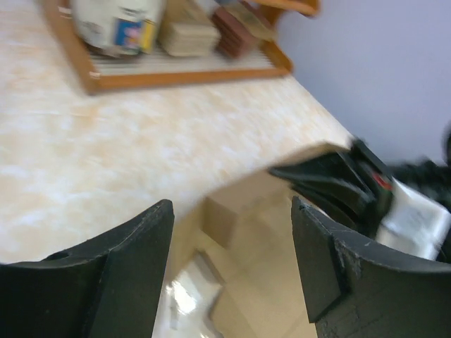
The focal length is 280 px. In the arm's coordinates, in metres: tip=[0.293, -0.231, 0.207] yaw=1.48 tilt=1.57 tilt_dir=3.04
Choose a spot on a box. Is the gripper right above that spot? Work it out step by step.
Box: pixel (275, 311)
Spot straight below the gripper: (149, 295)
Error right in the image: about 0.158 m
Error up in the image: about 0.001 m
Image right, in the arm's axes = (cos(yaw), sin(yaw)) = (cos(1.48), sin(1.48)) = (0.091, 0.996)
Image up, in the arm's axes = (-sin(yaw), cos(yaw)) = (-0.996, 0.091)
Move = error right * image right + error up * image up = 0.158 * (0.091, 0.996) + 0.001 * (-0.996, 0.091) = (0.013, 0.157) m
Target = tip + move = (0.293, -0.231) + (0.013, 0.157) = (0.306, -0.074) m
Distance to move = sqrt(0.013^2 + 0.157^2) = 0.158 m
Lined up (within 0.02 m)? 0.158 >= 0.02, so no
